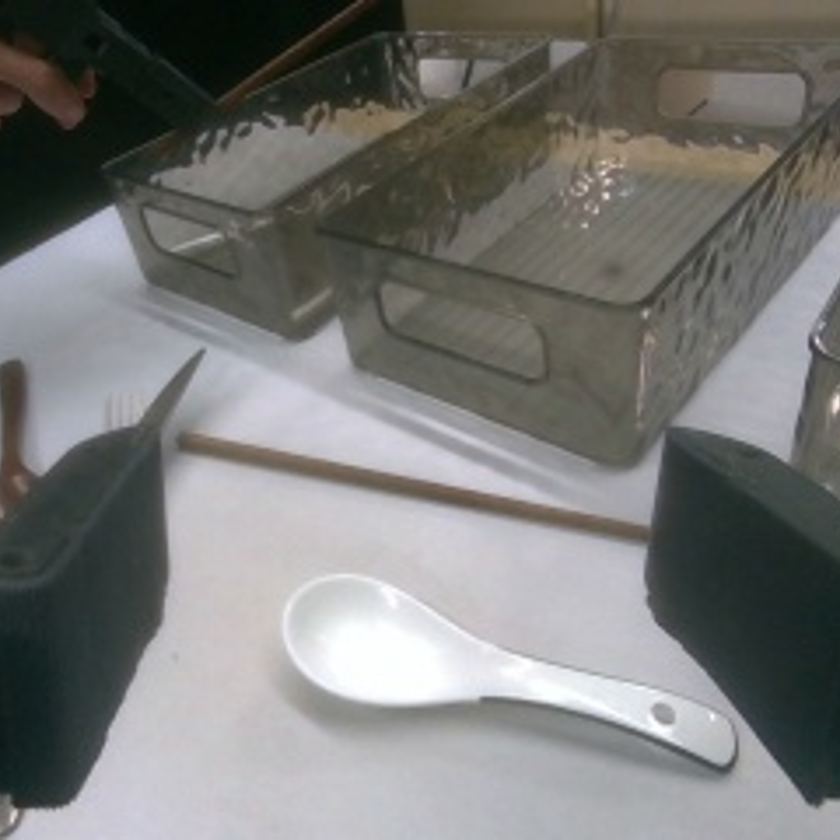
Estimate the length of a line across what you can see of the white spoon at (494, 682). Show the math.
Real size: about 13.5 cm
Opposite edges: (284, 613), (732, 762)
Size in the image = sqrt((732 - 284)^2 + (762 - 613)^2) = 472 px
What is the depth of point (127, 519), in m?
0.083
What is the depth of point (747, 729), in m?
0.215
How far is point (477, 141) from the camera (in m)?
0.395
